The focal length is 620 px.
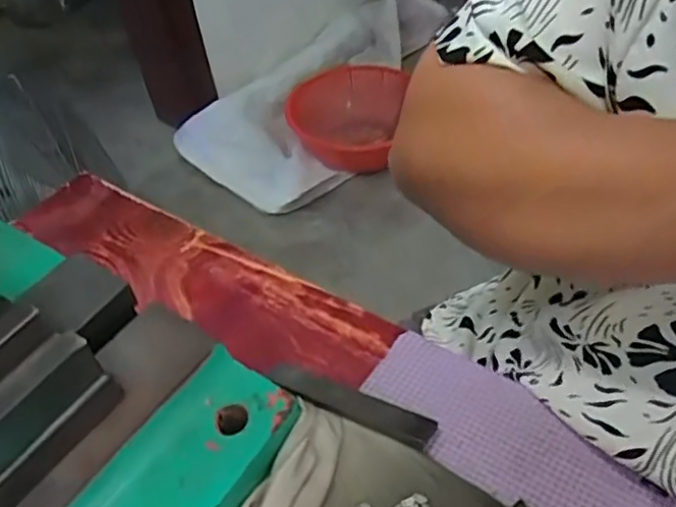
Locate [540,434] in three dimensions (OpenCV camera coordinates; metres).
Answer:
(0.102, 0.091, 0.312)

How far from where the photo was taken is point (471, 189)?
268mm

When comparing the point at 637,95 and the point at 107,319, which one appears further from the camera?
the point at 107,319

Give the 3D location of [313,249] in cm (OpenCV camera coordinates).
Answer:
(-5.8, -0.8, 144.3)

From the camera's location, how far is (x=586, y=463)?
301 millimetres

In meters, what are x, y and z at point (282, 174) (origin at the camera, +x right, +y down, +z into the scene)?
(-0.151, -0.215, 1.685)

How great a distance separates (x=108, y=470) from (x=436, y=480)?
0.149 meters

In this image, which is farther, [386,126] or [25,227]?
[386,126]

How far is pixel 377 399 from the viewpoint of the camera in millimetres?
330

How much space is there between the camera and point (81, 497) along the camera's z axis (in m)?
0.249

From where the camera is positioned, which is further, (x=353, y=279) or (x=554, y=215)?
(x=353, y=279)

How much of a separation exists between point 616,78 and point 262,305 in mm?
239

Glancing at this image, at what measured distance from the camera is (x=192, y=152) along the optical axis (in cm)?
170.6

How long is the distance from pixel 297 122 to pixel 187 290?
118.7 cm

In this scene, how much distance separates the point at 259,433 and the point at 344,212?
126.3 cm

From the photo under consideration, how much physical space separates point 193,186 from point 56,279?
1.352 meters

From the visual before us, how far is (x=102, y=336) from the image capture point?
1.045 ft

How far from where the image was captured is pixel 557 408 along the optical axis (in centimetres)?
30.8

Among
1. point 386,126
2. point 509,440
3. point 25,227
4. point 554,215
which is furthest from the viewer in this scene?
point 386,126

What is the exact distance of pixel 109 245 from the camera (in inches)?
17.22

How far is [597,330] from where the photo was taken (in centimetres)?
28.5

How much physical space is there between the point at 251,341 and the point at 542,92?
0.706ft

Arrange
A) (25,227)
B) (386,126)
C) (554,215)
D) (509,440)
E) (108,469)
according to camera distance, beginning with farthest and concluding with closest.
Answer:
(386,126), (25,227), (509,440), (108,469), (554,215)
